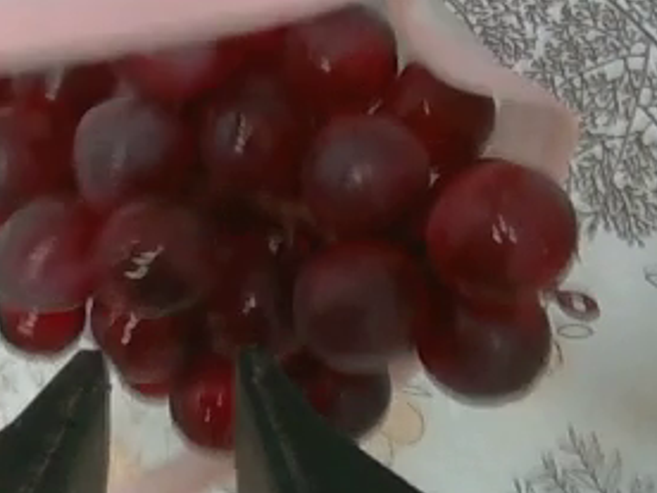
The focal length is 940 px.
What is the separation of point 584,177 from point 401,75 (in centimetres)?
5.5

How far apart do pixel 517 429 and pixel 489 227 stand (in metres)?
0.09

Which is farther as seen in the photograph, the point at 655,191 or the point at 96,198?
the point at 655,191

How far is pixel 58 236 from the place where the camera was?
151 millimetres

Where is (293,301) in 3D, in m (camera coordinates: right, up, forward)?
(-0.006, -0.009, 0.150)

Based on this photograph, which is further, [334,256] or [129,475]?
[129,475]

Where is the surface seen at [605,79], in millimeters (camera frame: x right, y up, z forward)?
(54, 33, 194)

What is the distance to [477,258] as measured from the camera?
139 mm

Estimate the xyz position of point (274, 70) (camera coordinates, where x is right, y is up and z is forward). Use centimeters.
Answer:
(-0.9, 3.0, 16.0)

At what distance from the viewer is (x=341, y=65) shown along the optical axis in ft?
0.51

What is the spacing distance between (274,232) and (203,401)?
32 millimetres

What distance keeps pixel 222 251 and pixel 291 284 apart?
0.01 metres

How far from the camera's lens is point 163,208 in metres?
0.15

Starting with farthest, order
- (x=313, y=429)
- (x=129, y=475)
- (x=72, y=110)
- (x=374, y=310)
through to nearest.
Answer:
1. (x=129, y=475)
2. (x=72, y=110)
3. (x=374, y=310)
4. (x=313, y=429)

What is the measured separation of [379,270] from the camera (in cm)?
14.3

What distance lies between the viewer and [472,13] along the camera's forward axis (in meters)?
0.20

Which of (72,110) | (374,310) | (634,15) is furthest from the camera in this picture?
(634,15)

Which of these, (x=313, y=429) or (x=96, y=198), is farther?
(x=96, y=198)

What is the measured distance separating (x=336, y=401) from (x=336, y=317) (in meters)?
0.03

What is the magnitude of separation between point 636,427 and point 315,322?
0.297 feet

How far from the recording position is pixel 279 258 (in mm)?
158

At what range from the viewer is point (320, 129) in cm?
15.3

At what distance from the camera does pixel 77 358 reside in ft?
0.44
